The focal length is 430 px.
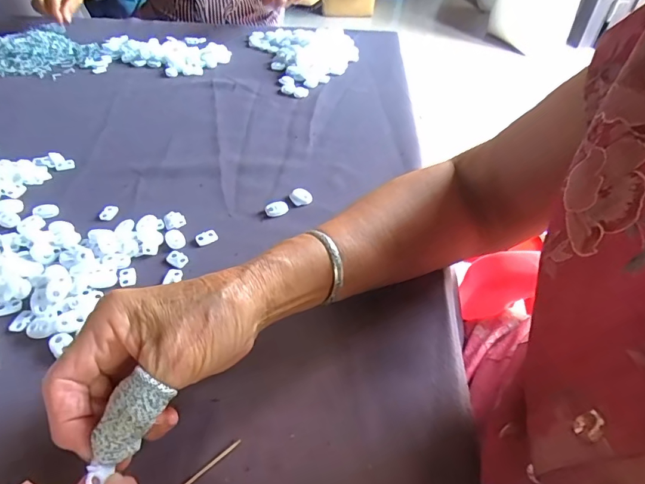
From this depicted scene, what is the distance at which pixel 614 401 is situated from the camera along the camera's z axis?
0.176 metres

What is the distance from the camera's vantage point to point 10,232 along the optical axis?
0.377 m

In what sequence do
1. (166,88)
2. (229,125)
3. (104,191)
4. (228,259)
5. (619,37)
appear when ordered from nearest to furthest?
(619,37)
(228,259)
(104,191)
(229,125)
(166,88)

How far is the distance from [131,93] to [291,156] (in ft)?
0.874

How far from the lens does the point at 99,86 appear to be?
1.959 ft

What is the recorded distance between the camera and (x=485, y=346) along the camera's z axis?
0.397 m

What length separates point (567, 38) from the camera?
2.159 m

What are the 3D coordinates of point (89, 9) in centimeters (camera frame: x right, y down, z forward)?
(-55.7, -55.5, 98.2)

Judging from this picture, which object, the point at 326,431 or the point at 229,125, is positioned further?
the point at 229,125

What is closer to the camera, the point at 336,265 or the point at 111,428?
the point at 111,428

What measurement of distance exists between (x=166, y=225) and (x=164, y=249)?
28 mm

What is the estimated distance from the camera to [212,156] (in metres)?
0.476

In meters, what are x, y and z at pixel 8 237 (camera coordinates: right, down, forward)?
(-0.279, -0.004, 0.365)

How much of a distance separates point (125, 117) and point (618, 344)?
54.3 centimetres

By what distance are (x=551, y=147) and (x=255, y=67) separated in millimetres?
498

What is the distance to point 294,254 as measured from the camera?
0.922 ft

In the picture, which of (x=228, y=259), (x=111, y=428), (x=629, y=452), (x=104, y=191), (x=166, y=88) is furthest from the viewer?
(x=166, y=88)

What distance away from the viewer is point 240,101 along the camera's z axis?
587 millimetres

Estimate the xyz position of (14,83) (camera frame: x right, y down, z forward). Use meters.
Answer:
(-0.455, -0.235, 0.604)

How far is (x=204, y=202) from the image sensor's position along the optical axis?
0.425 metres

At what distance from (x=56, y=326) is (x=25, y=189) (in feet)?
0.646

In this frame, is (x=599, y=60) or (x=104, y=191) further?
(x=104, y=191)
